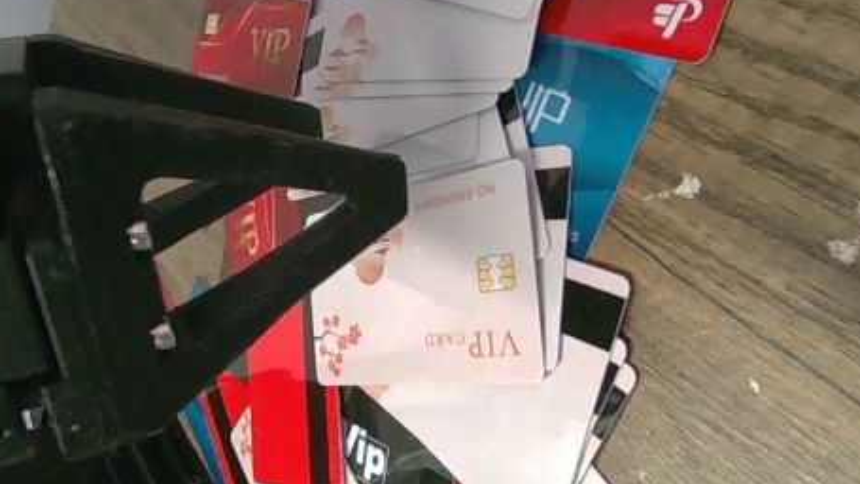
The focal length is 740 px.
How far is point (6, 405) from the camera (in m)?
0.13
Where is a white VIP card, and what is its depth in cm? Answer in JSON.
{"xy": [435, 305], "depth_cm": 20.0}
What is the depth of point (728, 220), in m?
0.15
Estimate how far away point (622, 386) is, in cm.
16.3
